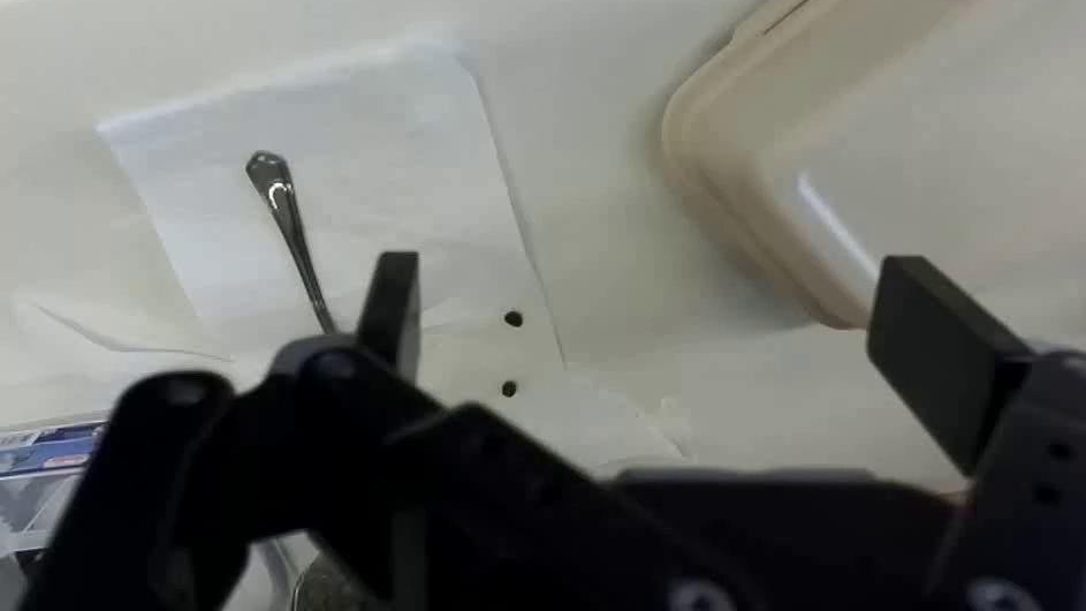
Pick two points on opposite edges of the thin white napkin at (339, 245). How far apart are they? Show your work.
Physical size ≈ 17.8 cm
Edge pixels: (187, 294), (507, 193)
Size in pixels = √((507 - 187)² + (294 - 193)²) = 336 px
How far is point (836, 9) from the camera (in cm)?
33.5
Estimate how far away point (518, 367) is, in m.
0.47
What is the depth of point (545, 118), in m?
0.39
